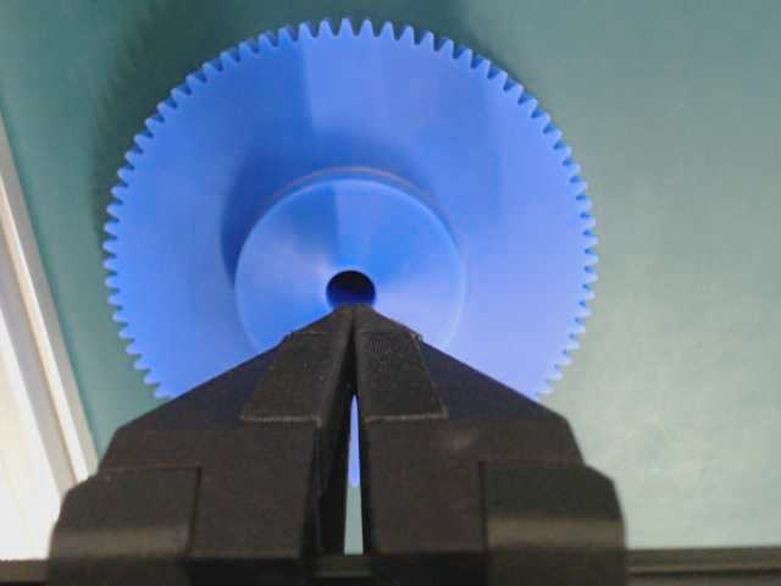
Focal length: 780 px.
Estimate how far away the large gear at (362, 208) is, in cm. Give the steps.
Real size ≈ 12.5 cm
Edges: (109, 208), (587, 208)
Apparent size = 587 − 109 = 478 px
Distance from the camera = focal length × real size ÷ apparent size = 780 × 12.5 ÷ 478 = 20.4 cm
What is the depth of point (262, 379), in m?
0.116
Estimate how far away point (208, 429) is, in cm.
9.6
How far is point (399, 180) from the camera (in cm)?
19.7
